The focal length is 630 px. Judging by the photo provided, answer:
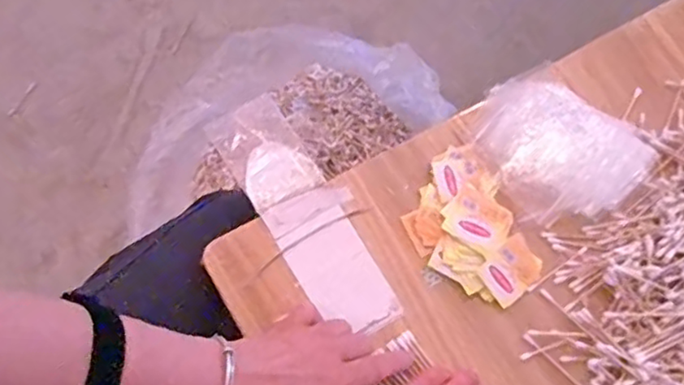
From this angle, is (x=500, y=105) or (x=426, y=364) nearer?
(x=426, y=364)

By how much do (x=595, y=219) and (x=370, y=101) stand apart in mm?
547

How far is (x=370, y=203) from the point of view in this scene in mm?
538

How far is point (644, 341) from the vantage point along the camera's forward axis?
50.9cm

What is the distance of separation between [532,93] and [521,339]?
0.217m

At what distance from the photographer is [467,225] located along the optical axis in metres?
0.531

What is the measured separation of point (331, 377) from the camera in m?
0.442

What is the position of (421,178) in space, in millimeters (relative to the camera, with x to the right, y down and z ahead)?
(69, -12, 547)

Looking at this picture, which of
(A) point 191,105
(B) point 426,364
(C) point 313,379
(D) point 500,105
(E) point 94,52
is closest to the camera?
(C) point 313,379

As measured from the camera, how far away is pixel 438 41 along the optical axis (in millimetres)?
1186

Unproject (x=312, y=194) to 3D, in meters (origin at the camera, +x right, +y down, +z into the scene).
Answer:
(-0.025, 0.002, 0.532)

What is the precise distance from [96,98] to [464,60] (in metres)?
0.700

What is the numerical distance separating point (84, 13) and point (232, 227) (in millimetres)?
971

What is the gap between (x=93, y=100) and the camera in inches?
46.76

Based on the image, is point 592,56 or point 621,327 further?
point 592,56

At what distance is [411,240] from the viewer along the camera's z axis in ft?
1.740

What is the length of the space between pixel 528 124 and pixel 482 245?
120 mm

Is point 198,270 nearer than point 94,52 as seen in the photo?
Yes

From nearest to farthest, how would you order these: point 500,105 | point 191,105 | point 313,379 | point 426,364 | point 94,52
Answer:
point 313,379, point 426,364, point 500,105, point 191,105, point 94,52

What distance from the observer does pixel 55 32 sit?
1274 millimetres

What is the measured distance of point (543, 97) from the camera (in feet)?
1.847

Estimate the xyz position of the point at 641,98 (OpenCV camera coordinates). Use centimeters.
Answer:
(28.9, -9.1, 60.7)

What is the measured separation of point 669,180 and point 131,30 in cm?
103.4
